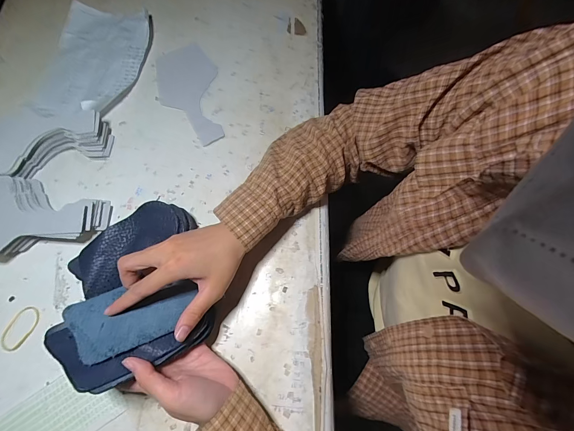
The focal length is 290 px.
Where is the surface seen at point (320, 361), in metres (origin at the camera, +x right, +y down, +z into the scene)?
(0.038, 0.166, 0.328)

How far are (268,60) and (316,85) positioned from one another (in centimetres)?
9.5

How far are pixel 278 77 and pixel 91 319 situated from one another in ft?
1.373

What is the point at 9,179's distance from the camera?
397 mm

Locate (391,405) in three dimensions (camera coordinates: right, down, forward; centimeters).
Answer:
(16.3, 29.6, 45.0)

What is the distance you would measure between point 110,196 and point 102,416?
269 millimetres

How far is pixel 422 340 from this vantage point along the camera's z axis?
248 mm

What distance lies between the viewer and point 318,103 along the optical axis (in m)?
0.450

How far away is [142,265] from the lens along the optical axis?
0.286 m

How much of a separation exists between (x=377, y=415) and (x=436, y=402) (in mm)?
303

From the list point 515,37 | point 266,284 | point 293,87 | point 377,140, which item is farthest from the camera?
point 293,87

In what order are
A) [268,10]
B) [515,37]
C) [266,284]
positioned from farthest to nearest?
[268,10] > [266,284] > [515,37]

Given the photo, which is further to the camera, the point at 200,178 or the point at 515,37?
the point at 200,178

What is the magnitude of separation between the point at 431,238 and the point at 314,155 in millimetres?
169

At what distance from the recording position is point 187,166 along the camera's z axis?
1.391 feet

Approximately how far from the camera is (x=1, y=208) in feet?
1.239

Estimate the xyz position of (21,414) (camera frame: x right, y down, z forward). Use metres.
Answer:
(-0.298, 0.224, 0.324)

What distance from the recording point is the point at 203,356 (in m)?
0.305

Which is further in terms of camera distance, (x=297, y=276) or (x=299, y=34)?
(x=299, y=34)

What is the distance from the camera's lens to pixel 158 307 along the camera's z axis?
301 millimetres

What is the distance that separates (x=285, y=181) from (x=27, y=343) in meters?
0.370

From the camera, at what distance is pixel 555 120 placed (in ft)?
0.606

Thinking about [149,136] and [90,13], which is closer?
[149,136]
